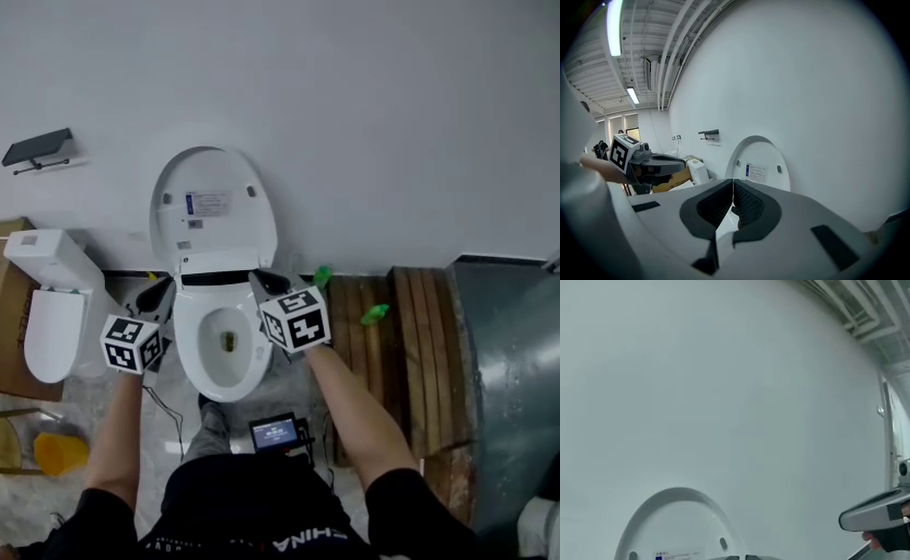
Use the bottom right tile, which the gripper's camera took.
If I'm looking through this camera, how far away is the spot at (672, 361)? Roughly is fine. 24 inches.
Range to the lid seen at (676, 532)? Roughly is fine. 14 inches.
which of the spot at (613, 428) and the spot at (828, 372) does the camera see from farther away The spot at (828, 372).
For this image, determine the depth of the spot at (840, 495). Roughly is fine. 33 inches.
